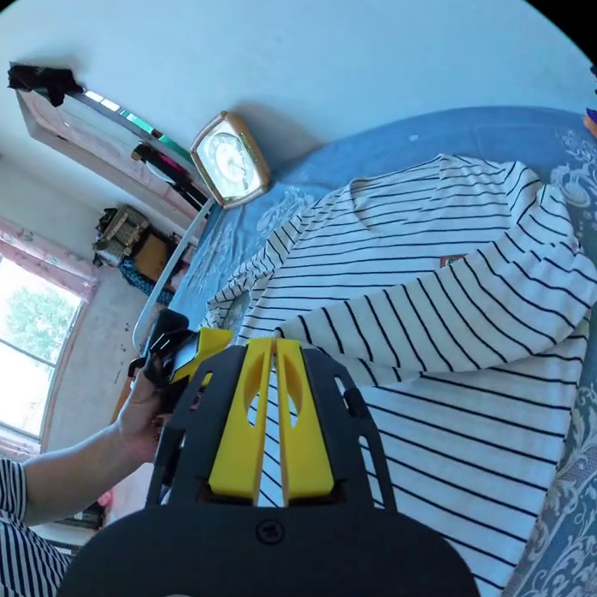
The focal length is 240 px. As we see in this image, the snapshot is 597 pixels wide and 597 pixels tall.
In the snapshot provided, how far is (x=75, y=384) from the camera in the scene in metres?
2.684

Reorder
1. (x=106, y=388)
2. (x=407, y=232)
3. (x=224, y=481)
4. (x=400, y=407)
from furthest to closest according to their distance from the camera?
(x=106, y=388)
(x=407, y=232)
(x=400, y=407)
(x=224, y=481)

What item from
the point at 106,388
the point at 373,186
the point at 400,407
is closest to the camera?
the point at 400,407

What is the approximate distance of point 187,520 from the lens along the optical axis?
3.4 centimetres

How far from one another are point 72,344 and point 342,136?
4.400 meters

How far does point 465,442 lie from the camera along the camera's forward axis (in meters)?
0.252

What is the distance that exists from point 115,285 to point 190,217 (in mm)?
1880

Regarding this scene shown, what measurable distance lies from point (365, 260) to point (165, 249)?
127.57 inches

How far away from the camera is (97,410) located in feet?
9.354

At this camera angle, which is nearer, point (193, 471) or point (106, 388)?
point (193, 471)

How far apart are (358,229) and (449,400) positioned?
45.8cm

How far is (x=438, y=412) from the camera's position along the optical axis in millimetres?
302

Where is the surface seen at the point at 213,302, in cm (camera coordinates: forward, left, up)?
(84.8, 30.9, -0.7)

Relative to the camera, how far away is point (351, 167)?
0.810 meters

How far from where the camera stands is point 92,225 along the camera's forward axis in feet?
9.502

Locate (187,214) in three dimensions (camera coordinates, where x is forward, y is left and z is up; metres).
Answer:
(2.655, 1.282, 1.054)

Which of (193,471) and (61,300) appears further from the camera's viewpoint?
(61,300)

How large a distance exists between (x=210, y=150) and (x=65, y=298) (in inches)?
145.42

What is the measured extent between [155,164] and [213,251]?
84.0cm

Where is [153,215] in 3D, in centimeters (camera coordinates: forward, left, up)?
(259.7, 173.0, 110.5)

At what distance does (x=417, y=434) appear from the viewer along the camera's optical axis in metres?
0.301

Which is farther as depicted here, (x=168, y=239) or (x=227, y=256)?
(x=168, y=239)

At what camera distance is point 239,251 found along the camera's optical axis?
1.070 metres
